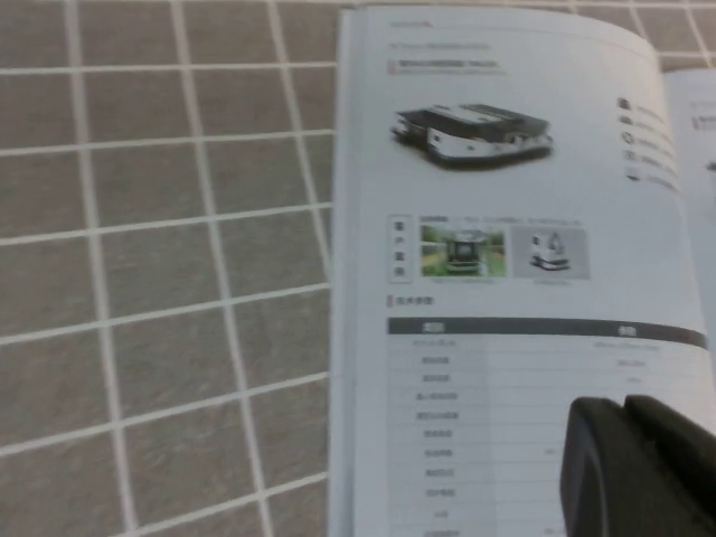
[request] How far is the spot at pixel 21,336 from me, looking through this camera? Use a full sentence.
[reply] The estimated depth of the spot at pixel 21,336 from the camera is 25.3 cm.
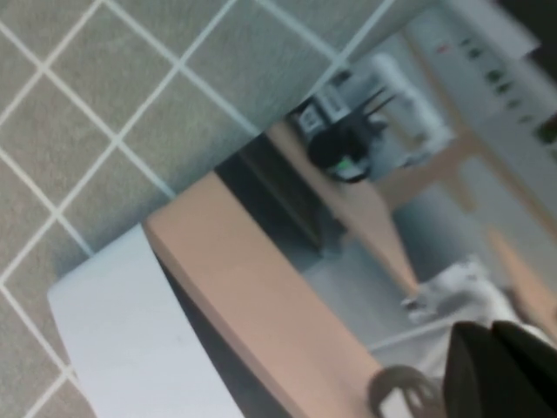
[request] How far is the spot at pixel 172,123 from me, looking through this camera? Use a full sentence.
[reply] The estimated depth of the spot at pixel 172,123 from the camera is 20.3 cm.
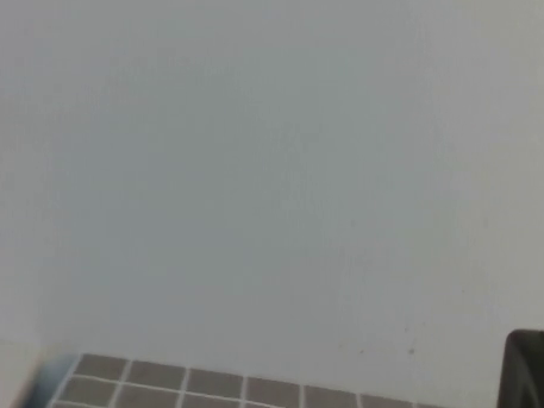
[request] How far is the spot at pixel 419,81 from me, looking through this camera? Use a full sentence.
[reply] The estimated depth of the spot at pixel 419,81 from the camera is 55.2 cm.
